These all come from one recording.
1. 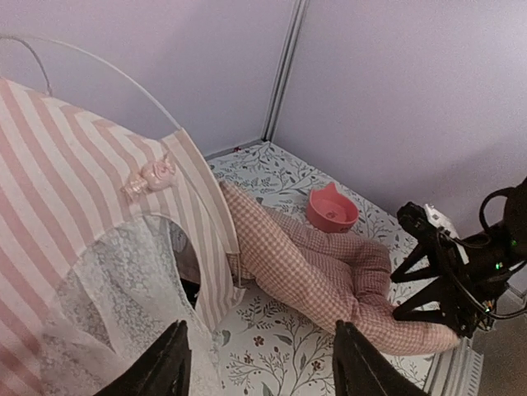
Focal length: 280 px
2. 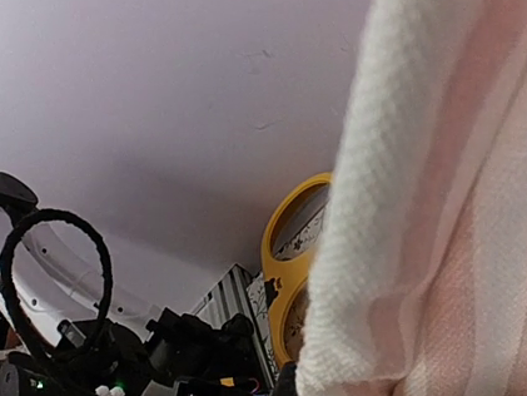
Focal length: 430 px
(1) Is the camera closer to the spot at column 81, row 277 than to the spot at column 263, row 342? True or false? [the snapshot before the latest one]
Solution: True.
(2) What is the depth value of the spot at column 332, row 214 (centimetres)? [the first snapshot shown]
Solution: Approx. 67.0 centimetres.
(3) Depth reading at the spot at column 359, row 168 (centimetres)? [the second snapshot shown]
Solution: Approx. 6.6 centimetres.
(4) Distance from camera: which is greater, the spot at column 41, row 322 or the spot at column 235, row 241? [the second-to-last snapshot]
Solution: The spot at column 235, row 241.
